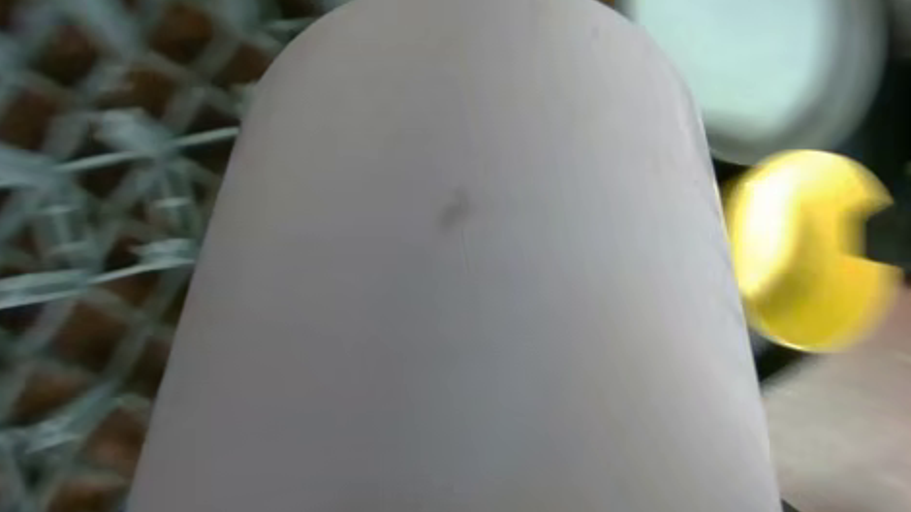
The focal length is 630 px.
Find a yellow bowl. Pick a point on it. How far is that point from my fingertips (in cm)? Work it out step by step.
Where the fingertips would meet: pixel (454, 474), depth ~ 9.5 cm
Yellow bowl: pixel (818, 289), depth ~ 41.2 cm
Ahead = object depth - fingertip depth = 41.2 - 9.5 = 31.7 cm
Right of the fingertips ~ 23.7 cm
Down from the fingertips ~ -0.8 cm
Total distance = sqrt(ahead**2 + right**2 + down**2) = sqrt(31.7**2 + 23.7**2 + (-0.8)**2) = 39.6 cm
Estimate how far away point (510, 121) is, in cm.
6.2
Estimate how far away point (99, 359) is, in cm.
30.9
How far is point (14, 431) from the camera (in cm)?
29.6
